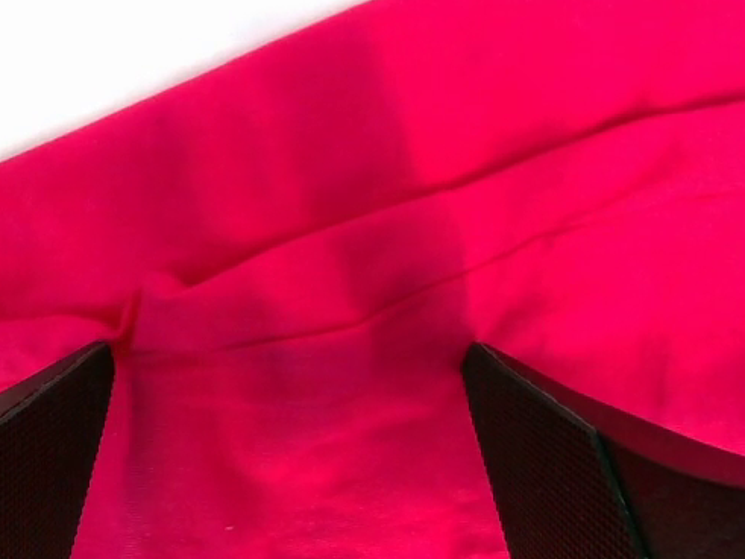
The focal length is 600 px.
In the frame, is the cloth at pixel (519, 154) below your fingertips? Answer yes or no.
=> No.
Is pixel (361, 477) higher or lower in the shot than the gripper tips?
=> Lower.
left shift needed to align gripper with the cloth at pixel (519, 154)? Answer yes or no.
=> No.
